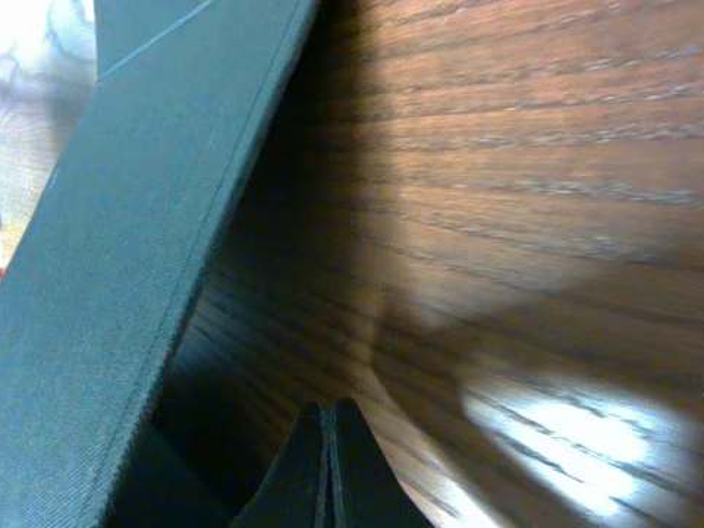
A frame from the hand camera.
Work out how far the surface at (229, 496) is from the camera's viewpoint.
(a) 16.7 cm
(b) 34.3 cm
a
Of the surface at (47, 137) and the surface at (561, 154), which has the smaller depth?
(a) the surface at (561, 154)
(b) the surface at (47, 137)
a
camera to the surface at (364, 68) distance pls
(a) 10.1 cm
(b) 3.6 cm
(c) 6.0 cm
a
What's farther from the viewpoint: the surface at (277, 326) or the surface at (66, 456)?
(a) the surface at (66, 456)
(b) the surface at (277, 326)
b
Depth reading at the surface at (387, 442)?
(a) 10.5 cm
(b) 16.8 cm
a
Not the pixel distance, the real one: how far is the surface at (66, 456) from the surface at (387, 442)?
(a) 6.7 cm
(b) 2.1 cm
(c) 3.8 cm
a
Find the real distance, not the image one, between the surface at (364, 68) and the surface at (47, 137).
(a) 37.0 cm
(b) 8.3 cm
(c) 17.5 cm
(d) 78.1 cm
a
